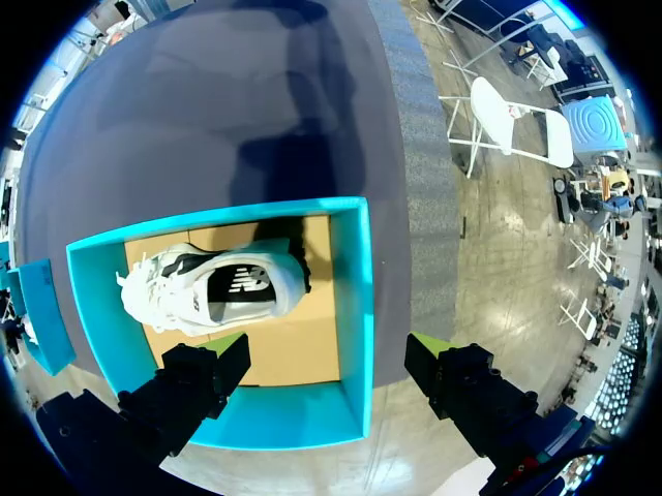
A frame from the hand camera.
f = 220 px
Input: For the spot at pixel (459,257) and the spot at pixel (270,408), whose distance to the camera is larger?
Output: The spot at pixel (459,257).
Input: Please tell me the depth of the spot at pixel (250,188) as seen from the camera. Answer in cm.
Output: About 28.4 cm.
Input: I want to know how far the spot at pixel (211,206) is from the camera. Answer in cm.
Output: About 27.7 cm.
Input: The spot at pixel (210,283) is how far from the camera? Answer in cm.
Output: About 24.9 cm.
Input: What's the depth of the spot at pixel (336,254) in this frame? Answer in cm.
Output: About 27.6 cm.
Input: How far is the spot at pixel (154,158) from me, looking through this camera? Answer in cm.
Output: About 24.7 cm.
